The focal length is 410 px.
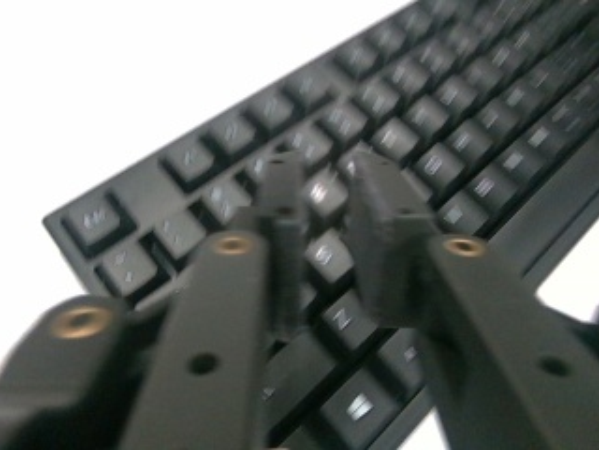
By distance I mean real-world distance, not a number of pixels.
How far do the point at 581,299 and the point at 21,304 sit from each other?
0.205 meters

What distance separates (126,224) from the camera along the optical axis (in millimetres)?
134

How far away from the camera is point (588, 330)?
6.4 cm

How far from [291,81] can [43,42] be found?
0.125 m

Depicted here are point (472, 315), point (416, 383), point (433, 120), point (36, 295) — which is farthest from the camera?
point (433, 120)

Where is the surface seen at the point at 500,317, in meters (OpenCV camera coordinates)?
(0.030, 0.014, 0.060)

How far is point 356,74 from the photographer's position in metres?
0.171

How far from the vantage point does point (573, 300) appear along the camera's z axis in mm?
156

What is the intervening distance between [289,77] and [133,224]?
87 millimetres

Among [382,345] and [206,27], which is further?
[206,27]

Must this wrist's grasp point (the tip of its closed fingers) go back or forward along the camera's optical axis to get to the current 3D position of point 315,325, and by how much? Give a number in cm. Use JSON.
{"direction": "forward", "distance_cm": 1.9}

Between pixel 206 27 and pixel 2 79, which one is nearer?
pixel 2 79

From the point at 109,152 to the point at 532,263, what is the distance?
0.553 feet

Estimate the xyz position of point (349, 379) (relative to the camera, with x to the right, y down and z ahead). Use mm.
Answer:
(15, 46, 120)

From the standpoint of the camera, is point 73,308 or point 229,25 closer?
point 73,308

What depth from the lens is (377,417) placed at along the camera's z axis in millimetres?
115

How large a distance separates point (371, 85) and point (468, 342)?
13.3cm

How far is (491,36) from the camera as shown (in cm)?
18.9

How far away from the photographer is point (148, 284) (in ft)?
0.413

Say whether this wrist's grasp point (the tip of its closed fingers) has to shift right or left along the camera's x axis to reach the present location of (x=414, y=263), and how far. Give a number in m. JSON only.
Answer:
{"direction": "right", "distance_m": 0.019}

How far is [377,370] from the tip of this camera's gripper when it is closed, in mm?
54

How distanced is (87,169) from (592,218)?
0.658ft

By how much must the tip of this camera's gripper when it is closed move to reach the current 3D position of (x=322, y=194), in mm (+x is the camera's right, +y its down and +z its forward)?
(4, -6, 36)

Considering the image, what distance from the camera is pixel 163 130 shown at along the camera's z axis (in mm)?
174

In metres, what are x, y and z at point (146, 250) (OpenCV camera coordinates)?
(-0.049, 0.008, 0.131)

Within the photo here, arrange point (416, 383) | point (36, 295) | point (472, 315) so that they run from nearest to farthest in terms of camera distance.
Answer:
point (472, 315) → point (416, 383) → point (36, 295)

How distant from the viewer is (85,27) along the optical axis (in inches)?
7.86
